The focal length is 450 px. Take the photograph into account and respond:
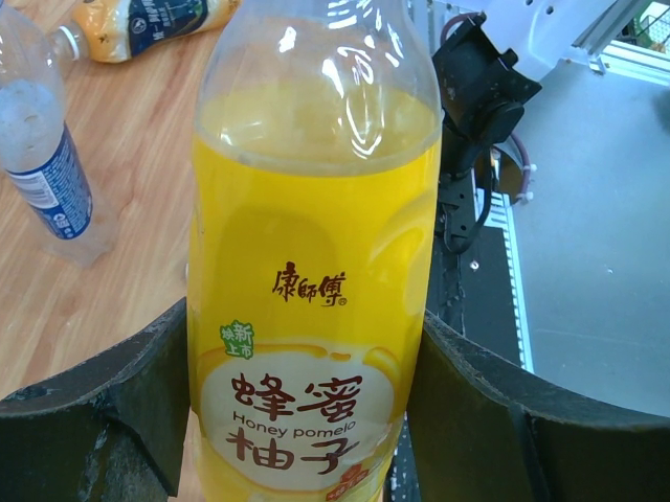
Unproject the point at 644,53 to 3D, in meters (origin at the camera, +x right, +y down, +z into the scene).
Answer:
(0.479, -0.307, 0.730)

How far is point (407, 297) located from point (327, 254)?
0.082 ft

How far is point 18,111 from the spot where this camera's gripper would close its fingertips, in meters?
0.181

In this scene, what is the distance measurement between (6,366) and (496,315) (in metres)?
0.407

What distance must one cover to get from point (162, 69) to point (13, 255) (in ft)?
0.831

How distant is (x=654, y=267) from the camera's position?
512mm

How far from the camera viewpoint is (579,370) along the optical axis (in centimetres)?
42.4

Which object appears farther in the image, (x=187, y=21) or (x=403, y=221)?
(x=187, y=21)

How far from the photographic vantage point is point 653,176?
591mm

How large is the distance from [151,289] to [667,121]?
28.04 inches

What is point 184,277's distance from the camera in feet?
1.229

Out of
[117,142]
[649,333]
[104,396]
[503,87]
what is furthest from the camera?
[649,333]

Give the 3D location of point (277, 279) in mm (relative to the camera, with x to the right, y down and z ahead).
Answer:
(-11, 6, 87)

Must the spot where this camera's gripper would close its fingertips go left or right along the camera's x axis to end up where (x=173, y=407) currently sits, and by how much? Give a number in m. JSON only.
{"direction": "left", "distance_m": 0.028}

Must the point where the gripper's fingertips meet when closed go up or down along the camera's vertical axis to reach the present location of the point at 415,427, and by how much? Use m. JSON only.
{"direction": "down", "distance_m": 0.029}

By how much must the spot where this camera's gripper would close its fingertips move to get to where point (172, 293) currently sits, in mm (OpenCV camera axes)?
(-123, 16, 216)

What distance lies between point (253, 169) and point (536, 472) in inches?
2.51

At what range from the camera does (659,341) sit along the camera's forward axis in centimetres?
46.3

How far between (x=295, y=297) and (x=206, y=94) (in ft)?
0.139

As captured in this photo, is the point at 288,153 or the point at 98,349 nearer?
the point at 288,153

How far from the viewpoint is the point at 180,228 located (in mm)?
395

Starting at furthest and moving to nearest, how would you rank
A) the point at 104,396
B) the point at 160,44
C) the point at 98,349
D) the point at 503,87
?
the point at 160,44 > the point at 503,87 > the point at 98,349 > the point at 104,396

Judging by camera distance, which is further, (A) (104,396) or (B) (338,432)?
(B) (338,432)

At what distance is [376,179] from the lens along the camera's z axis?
0.083 meters

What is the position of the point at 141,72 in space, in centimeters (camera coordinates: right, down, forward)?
(-20.7, -19.1, 47.2)

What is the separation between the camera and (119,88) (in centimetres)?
45.5

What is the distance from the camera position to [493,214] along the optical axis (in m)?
0.493
